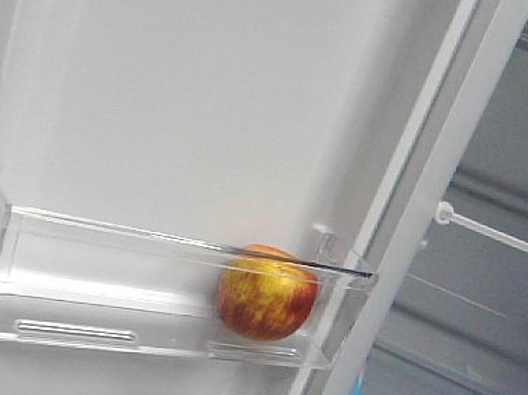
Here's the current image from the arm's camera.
[request] To pick up the apple, how wide is it across? Answer in a sentence.
[reply] It's about 2.8 inches across.
[request] How far from the camera would you say the apple is? Answer in a sentence.
[reply] That's 19.3 inches.
